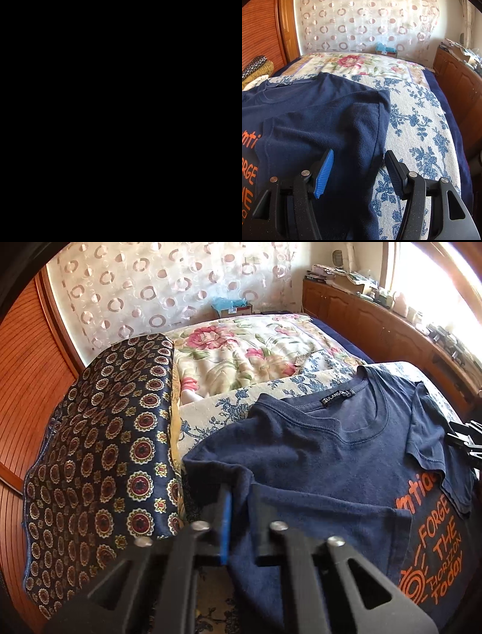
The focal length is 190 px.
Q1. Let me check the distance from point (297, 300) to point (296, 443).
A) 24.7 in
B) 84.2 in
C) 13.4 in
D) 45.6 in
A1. B

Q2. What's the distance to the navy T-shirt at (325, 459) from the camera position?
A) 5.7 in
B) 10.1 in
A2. A

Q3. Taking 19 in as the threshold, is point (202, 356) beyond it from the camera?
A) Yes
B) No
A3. A

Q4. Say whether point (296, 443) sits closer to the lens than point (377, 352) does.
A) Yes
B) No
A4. A

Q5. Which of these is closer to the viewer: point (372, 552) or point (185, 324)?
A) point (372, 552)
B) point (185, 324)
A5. A

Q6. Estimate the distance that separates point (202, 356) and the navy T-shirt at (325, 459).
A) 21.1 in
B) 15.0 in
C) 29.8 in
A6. C

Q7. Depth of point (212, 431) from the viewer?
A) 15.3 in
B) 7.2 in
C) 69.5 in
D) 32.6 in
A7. B

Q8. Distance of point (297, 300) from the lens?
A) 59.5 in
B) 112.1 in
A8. A

